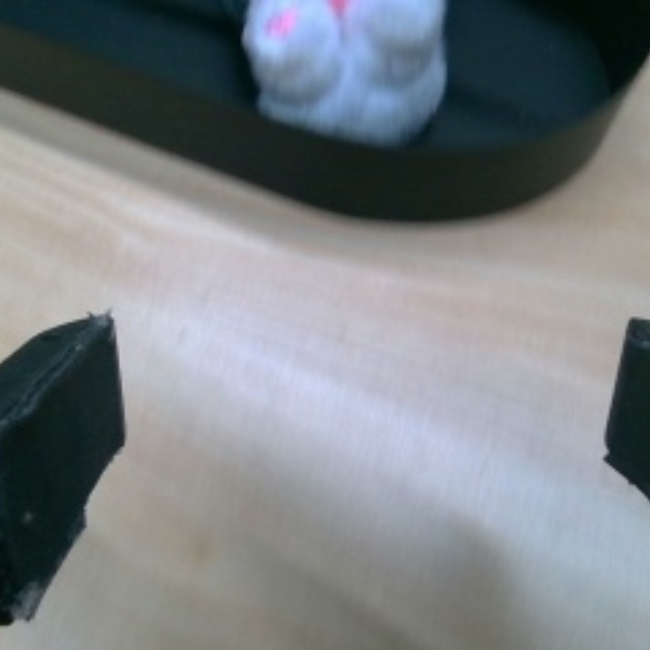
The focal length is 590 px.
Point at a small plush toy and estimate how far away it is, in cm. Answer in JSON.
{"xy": [348, 55], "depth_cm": 16.4}
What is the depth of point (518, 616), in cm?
11.6
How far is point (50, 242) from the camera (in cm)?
16.4
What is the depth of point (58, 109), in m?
0.192
